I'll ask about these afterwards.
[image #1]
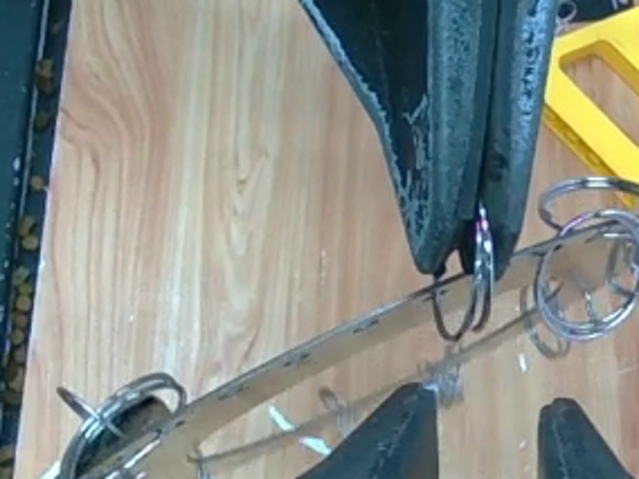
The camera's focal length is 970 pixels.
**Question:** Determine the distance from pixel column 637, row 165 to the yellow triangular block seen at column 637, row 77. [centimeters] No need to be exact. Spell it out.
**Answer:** Five centimetres.

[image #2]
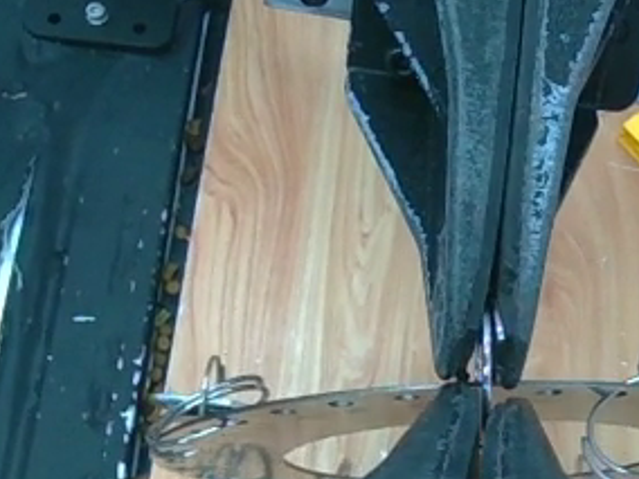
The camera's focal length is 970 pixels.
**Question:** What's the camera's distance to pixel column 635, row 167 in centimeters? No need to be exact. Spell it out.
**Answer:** Forty-eight centimetres.

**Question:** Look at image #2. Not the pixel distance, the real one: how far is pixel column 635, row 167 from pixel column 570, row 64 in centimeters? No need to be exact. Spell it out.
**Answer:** Thirty-seven centimetres.

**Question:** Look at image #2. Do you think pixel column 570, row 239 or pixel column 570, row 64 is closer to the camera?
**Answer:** Pixel column 570, row 64.

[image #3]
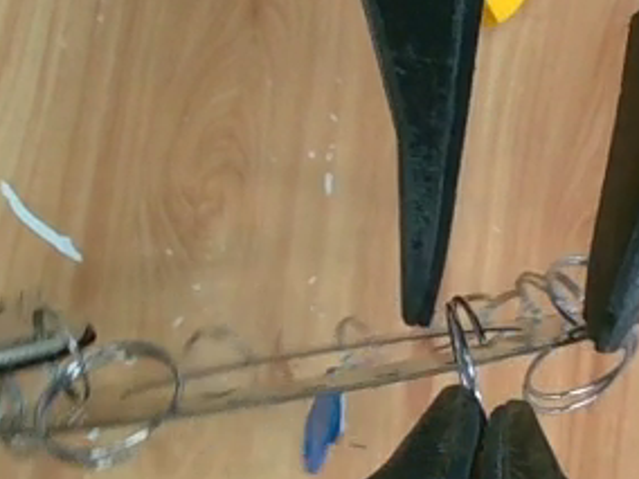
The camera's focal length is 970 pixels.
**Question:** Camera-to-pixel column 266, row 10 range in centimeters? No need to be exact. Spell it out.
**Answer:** Thirty-eight centimetres.

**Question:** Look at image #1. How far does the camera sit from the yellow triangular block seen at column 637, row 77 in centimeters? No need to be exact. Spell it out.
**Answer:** Forty-nine centimetres.

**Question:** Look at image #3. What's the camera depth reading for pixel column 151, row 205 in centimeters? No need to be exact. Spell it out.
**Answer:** Thirty-six centimetres.

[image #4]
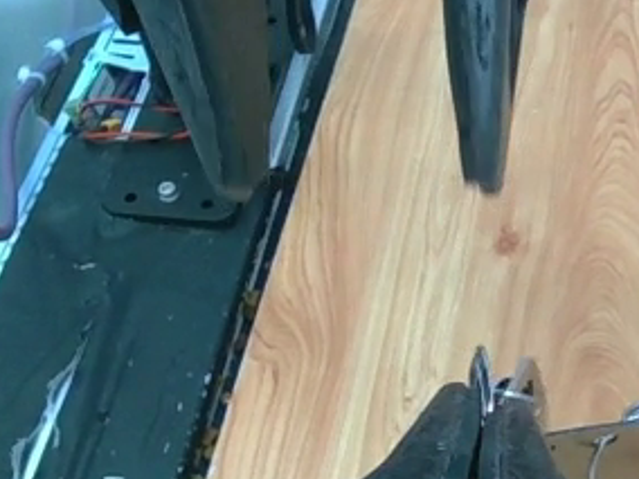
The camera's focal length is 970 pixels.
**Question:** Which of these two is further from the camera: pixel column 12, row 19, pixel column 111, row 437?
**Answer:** Pixel column 12, row 19.

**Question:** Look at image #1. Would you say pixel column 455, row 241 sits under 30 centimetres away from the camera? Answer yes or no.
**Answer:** Yes.

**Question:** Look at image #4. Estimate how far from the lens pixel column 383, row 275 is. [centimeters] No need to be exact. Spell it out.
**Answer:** Forty-nine centimetres.

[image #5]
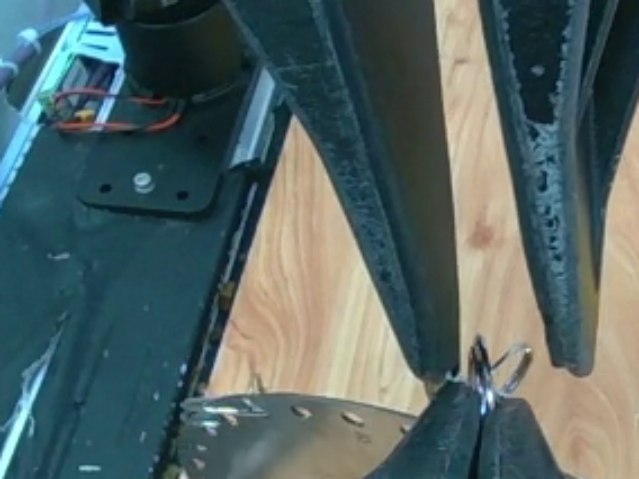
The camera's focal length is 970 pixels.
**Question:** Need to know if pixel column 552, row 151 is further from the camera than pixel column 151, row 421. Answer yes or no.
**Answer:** No.

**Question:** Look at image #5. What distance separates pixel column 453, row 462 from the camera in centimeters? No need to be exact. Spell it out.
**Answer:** Eleven centimetres.

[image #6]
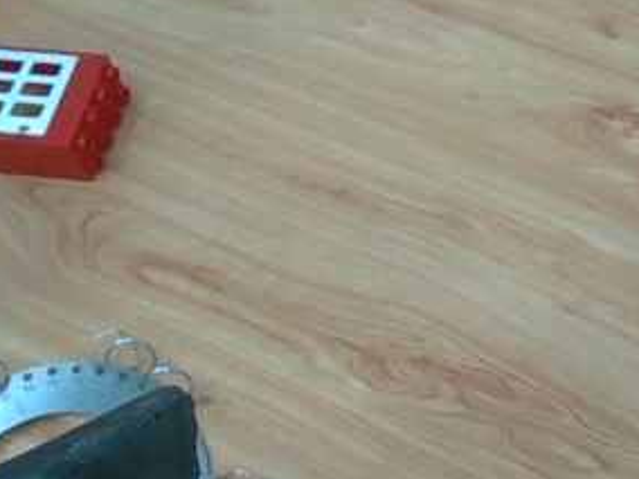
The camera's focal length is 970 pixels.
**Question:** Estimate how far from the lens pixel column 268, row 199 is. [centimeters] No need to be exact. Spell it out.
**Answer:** Fifty-four centimetres.

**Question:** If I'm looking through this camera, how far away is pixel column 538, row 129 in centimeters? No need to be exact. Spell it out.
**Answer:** Fifty-three centimetres.

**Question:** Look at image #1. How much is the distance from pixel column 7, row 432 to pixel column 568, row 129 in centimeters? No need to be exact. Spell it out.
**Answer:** Twenty-nine centimetres.

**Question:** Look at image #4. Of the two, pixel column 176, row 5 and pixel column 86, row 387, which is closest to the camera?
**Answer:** Pixel column 176, row 5.

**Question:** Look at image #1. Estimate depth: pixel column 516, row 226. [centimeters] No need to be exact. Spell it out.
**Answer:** Thirteen centimetres.

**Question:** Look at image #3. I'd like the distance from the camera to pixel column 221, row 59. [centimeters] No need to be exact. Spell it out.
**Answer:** Thirty-seven centimetres.

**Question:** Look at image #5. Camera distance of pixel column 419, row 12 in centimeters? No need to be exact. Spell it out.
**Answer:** Sixteen centimetres.

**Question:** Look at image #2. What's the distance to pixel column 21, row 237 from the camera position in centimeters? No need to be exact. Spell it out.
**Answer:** Forty-seven centimetres.

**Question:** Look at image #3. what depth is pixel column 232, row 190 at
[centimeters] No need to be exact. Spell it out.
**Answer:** Thirty-seven centimetres.

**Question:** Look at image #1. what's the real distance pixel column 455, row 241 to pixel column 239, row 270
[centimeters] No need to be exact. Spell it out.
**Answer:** Thirty-two centimetres.

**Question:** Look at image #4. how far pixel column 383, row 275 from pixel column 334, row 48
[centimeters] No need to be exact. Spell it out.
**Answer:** Seventeen centimetres.

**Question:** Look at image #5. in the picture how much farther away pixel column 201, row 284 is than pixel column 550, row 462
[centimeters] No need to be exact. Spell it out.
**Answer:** Thirty-nine centimetres.

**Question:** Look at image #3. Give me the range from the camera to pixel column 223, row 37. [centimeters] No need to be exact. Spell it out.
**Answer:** Thirty-seven centimetres.

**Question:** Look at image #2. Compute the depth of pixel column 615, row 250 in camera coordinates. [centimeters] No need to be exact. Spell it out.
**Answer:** Forty-seven centimetres.

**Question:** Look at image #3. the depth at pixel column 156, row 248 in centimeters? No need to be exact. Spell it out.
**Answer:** Thirty-six centimetres.

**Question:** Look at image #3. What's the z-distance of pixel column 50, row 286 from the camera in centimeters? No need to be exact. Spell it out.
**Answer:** Thirty-four centimetres.

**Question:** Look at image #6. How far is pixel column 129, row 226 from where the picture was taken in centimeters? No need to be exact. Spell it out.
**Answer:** Fifty-four centimetres.

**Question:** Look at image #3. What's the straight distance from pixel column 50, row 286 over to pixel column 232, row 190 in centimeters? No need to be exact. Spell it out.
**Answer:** Seven centimetres.

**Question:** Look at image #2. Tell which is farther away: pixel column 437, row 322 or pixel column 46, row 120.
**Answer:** Pixel column 46, row 120.

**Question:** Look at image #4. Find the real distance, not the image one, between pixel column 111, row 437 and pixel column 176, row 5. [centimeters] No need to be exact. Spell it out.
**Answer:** Thirty-six centimetres.

